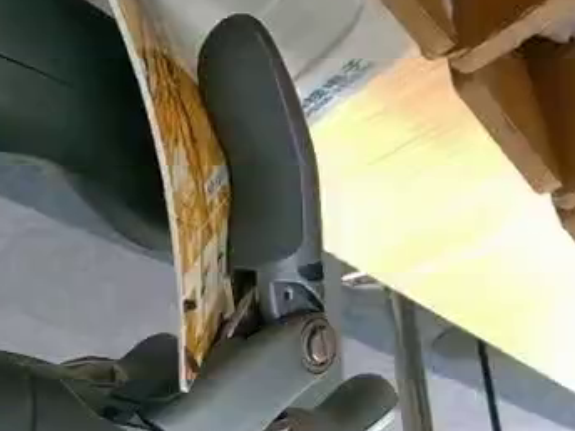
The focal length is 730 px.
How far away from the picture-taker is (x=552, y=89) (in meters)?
0.113

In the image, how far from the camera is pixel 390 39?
0.170 m

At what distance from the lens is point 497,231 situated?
0.288 meters

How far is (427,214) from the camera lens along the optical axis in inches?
10.89

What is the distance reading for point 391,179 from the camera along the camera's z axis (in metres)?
0.257

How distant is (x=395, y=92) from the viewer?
22.0cm
